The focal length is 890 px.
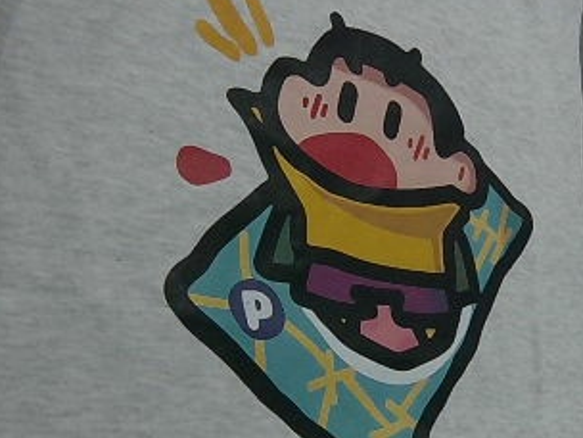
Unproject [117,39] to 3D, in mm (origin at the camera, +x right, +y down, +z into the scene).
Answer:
(-63, -66, 346)

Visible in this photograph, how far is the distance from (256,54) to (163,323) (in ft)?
0.404

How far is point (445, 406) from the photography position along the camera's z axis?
16.01 inches

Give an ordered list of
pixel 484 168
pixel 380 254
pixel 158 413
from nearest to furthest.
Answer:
pixel 158 413 < pixel 380 254 < pixel 484 168

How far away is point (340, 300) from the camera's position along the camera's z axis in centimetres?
38.3

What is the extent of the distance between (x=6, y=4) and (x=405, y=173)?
0.615 feet

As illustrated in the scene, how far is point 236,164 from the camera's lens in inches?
14.42

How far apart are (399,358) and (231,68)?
145mm

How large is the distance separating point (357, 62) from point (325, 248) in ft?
0.308

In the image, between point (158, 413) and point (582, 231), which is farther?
point (582, 231)

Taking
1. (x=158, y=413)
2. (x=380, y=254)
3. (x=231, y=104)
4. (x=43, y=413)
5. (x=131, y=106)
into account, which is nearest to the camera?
(x=43, y=413)

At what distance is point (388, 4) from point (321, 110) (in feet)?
0.255

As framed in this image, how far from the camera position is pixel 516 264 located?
0.458m

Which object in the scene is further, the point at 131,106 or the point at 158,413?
the point at 131,106

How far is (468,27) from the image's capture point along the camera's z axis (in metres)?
0.473

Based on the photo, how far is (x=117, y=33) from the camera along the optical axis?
1.137 ft

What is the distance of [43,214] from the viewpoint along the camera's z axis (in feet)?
1.034

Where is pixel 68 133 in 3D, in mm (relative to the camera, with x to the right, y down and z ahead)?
(-77, -30, 326)

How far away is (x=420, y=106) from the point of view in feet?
1.438

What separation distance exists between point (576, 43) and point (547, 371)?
0.208 m

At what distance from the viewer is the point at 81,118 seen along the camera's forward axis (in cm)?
33.1

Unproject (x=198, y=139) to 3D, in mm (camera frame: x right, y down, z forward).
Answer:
(-36, -31, 358)
